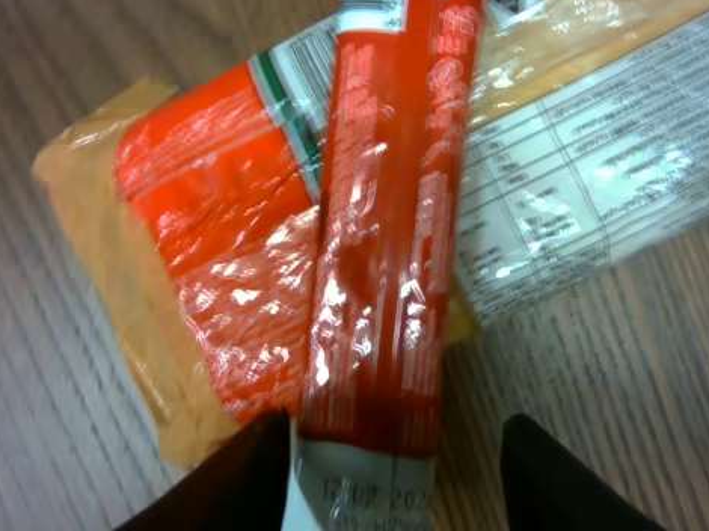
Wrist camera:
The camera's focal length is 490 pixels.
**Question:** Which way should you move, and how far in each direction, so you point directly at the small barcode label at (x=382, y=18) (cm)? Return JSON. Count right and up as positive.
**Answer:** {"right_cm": -0.3, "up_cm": 7.4}

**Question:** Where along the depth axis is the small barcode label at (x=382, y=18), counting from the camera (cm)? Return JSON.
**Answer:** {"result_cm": 9.5}

